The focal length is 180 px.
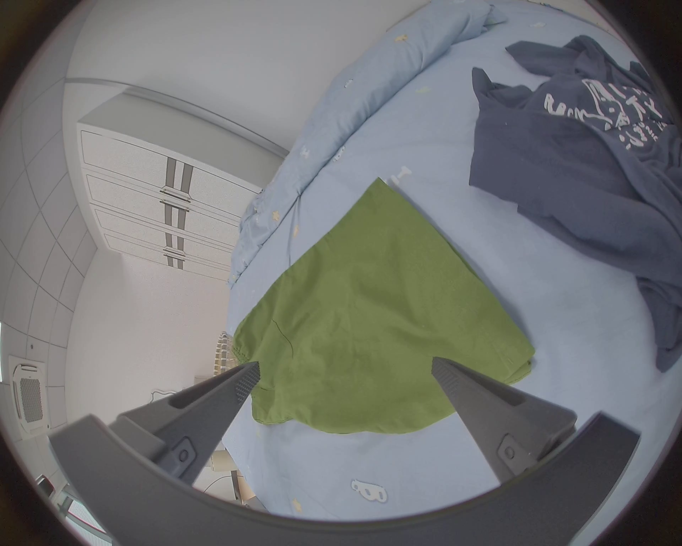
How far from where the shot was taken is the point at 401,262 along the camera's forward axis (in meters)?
0.20

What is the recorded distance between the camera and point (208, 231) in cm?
132.9

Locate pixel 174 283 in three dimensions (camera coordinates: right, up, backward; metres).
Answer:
(-2.020, -0.122, -1.779)

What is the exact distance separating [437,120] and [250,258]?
84.5cm

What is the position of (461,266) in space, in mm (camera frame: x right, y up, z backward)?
(110, 6, -148)

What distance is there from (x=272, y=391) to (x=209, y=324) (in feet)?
8.40

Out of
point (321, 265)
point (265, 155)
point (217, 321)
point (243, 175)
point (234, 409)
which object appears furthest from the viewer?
point (217, 321)

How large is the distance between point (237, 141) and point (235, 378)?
1610mm

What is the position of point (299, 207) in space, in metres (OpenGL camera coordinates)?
(-0.120, 0.195, -0.519)

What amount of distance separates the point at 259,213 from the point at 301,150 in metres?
0.36

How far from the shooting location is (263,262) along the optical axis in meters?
0.65

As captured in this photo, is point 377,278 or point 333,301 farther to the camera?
point 333,301

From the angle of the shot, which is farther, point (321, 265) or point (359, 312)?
point (321, 265)

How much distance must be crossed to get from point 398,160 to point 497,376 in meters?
0.29

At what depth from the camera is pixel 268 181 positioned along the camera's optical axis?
1.14m

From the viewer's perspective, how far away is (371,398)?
173mm

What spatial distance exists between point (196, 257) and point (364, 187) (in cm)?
200.3

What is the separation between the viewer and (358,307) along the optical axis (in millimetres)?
225

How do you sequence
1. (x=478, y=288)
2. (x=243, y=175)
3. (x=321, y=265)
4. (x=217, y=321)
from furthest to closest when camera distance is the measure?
1. (x=217, y=321)
2. (x=243, y=175)
3. (x=321, y=265)
4. (x=478, y=288)

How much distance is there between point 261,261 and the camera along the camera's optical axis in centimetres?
67.5

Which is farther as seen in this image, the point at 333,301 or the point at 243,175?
the point at 243,175

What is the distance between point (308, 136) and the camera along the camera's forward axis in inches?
17.59

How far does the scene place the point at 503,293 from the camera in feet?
0.39
